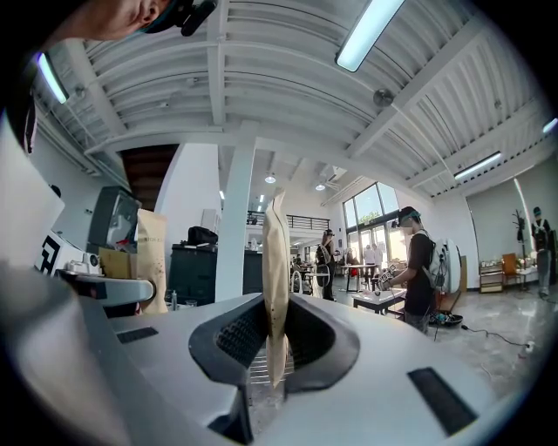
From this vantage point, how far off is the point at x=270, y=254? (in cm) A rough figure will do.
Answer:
Roughly 9cm.
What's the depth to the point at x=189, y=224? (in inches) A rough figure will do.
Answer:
Around 73in.
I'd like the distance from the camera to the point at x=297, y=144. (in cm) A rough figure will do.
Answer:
About 154cm from the camera.
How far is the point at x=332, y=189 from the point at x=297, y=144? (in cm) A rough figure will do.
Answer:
Roughly 683cm.
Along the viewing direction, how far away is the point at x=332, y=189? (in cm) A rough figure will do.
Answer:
Depth: 757cm.
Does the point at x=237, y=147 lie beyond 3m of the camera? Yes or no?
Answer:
No
